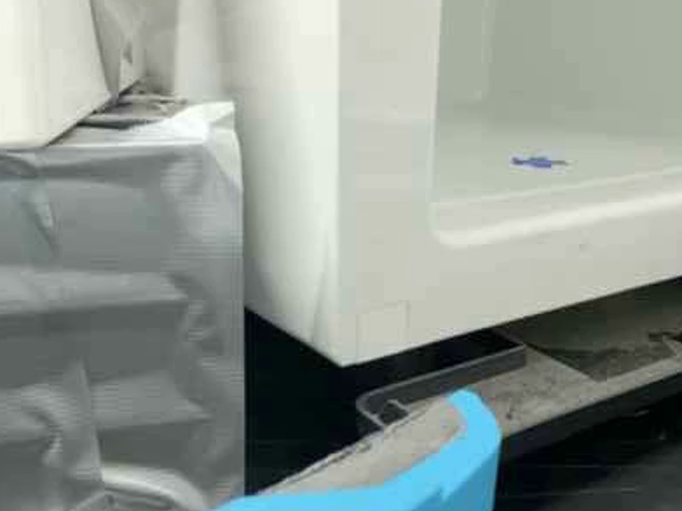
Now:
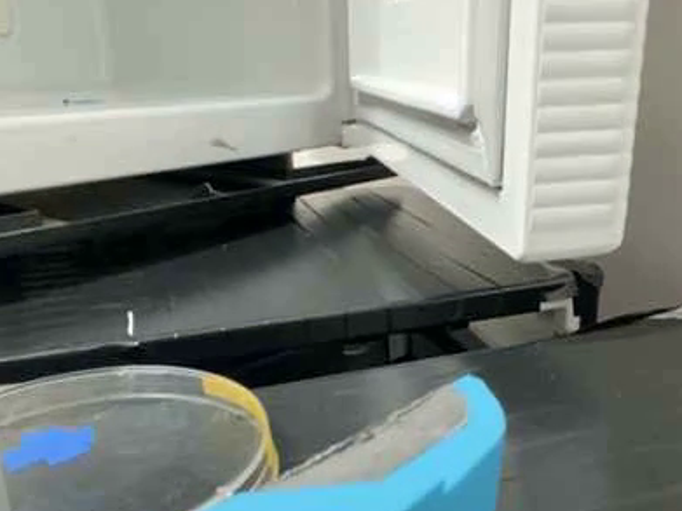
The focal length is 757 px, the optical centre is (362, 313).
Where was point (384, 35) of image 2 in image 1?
out of view
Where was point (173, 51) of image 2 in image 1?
[590, 77]
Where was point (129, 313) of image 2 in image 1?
out of view
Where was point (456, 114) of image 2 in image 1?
out of view
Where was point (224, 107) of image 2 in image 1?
out of view
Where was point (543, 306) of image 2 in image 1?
out of view
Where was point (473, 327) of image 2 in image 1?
out of view
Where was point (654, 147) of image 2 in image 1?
out of view
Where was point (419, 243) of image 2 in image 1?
out of view
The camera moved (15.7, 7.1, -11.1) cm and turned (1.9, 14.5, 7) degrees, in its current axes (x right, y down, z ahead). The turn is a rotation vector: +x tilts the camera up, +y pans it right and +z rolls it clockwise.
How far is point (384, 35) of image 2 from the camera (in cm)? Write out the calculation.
Same point in image 1: out of view, so can't triangulate
Estimated depth ≈ 42.4 cm
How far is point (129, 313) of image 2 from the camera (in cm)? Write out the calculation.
Same point in image 1: out of view, so can't triangulate
Estimated depth ≈ 32.7 cm
